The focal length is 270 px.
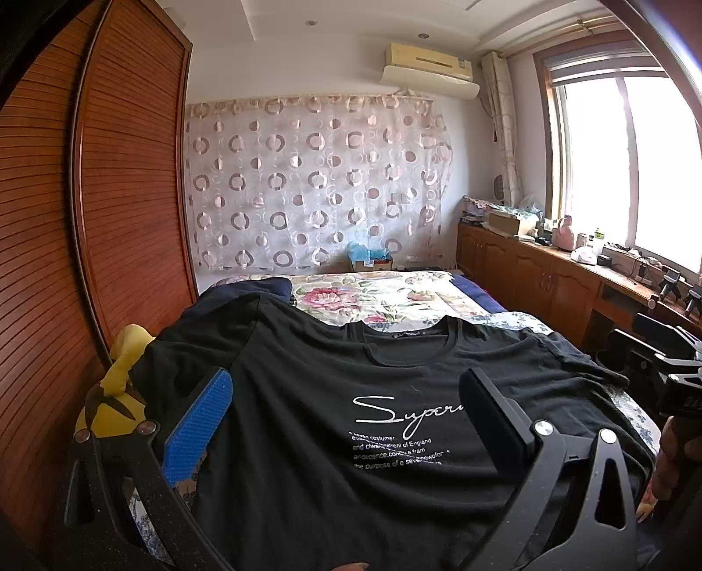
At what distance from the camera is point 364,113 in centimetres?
176.9

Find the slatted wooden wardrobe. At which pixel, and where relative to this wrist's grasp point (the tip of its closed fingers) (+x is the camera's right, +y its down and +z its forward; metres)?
(132, 176), offset (-0.705, -0.434, 0.503)

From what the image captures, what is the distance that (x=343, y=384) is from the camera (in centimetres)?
30.8

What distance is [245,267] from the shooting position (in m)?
2.094

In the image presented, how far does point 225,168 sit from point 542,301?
2411mm

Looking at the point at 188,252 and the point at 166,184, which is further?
the point at 188,252

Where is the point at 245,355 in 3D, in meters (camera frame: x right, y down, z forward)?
(-0.100, 0.061, 0.259)

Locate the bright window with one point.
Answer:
(614,167)

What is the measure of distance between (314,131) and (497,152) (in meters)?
1.618

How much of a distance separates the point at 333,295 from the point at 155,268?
2.627ft

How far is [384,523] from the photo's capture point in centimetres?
16.1

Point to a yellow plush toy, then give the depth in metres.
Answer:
[119,387], 0.361 metres

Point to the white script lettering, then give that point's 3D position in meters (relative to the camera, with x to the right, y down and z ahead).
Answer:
[404,419], at (0.068, 0.137, 0.275)

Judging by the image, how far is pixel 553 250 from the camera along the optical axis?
1.328 m

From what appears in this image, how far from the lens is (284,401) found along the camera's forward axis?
23.2 cm

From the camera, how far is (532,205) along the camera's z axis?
169.2cm

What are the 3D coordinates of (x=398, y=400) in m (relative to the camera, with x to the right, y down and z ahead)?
(0.066, 0.125, 0.303)

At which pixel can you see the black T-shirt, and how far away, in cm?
(373, 439), 24.4 cm

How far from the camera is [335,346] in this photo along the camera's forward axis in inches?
13.96

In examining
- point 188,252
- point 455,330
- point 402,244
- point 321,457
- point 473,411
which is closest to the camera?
point 473,411

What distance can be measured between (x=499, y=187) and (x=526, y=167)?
379 mm

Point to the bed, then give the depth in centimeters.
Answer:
[395,294], 128.8 centimeters

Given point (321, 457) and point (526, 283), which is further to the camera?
point (526, 283)
